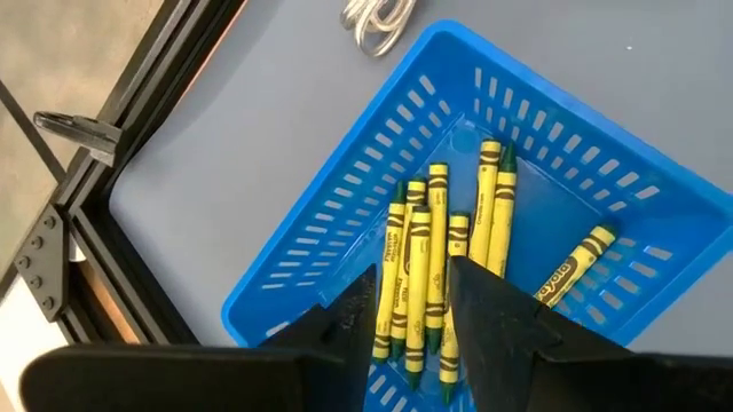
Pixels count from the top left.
Which is further off, the blue bin @ (343, 229) or point (154, 283)?
Answer:
Point (154, 283).
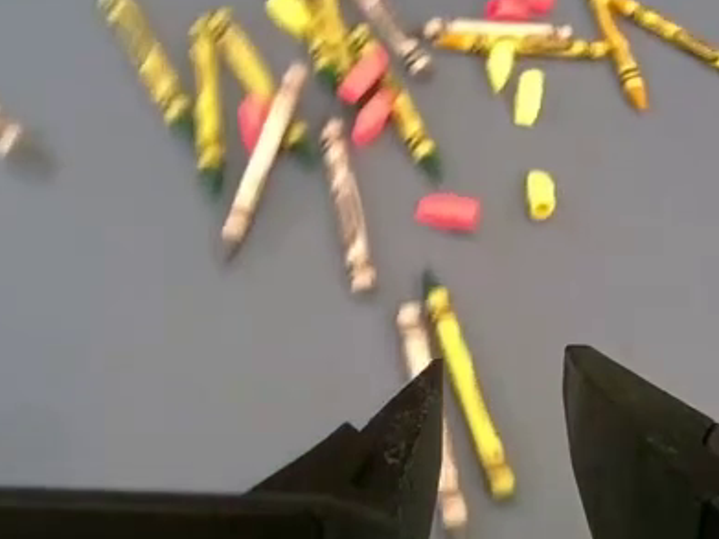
Which is further off, point (50, 457) or point (122, 184)?
Answer:
Point (122, 184).
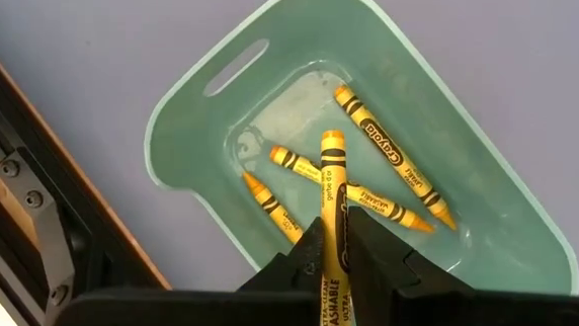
Which is further off, the yellow crayon @ (333, 175) or point (397, 212)?
Answer:
Point (397, 212).
